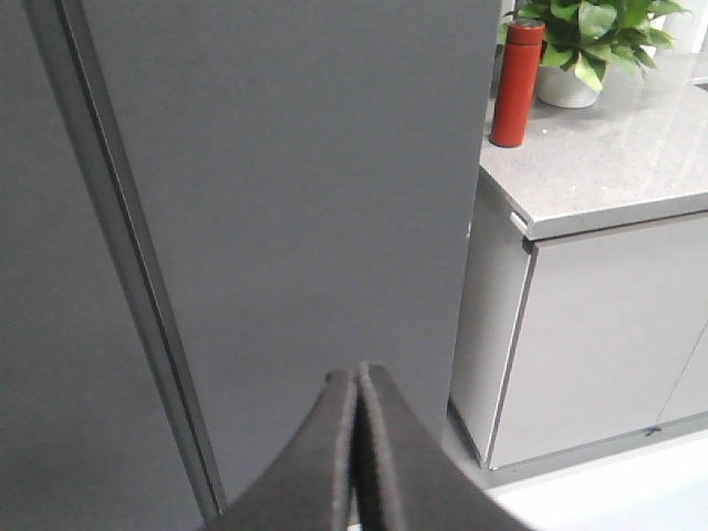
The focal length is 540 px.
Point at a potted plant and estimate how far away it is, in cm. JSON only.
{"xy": [591, 33], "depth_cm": 97.5}
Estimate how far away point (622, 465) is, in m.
1.38
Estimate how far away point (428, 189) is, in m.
0.73
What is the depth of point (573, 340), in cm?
108.4
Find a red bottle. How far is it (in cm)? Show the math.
Pixel: (524, 35)
Edges: (500, 80), (534, 85)
Span in pixels = √((534 − 500)² + (85 − 80)²) = 34 px
True span ≈ 6.0 cm
Distance from the camera = focal length × true span ÷ span in pixels = 540 × 6.0 ÷ 34 = 95.3 cm
